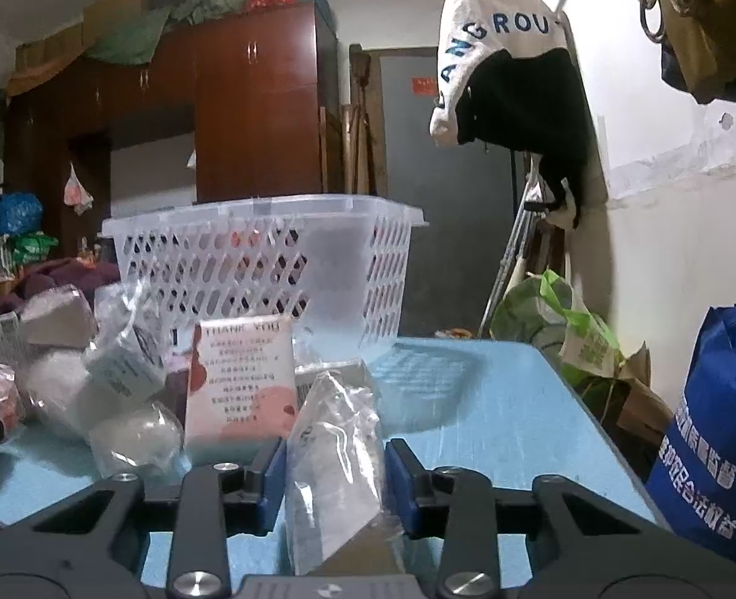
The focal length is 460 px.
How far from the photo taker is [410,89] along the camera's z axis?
2648mm

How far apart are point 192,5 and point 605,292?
2.88 meters

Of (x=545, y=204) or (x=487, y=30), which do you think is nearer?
(x=487, y=30)

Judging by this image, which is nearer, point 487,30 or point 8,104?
point 487,30

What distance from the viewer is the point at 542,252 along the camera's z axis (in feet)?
5.50

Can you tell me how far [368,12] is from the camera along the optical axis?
2.82 metres

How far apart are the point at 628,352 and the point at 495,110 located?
73.3 centimetres

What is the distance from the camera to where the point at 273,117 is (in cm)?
246.2

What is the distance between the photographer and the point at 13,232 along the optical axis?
2.49 metres

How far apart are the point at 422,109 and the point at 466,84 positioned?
5.234ft

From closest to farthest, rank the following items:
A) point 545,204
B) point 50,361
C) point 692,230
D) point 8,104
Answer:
point 50,361
point 692,230
point 545,204
point 8,104

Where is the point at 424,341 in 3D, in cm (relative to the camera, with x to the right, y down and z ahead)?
(5.6, 4.1, 45.3)

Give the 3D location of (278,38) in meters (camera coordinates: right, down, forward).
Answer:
(-0.500, -1.553, 2.395)

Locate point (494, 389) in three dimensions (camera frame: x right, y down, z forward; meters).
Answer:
(0.087, 0.060, 0.304)

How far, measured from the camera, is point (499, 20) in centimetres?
121.3

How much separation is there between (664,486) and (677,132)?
624 millimetres

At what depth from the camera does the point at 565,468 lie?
185 millimetres

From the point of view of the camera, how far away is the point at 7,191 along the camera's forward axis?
110.99 inches

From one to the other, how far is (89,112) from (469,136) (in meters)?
2.74

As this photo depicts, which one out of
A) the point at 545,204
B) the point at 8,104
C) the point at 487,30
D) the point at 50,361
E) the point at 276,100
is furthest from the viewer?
the point at 8,104

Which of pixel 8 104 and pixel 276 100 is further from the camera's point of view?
pixel 8 104

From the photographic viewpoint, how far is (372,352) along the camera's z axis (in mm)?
374

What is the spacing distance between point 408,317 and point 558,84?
179.4 cm
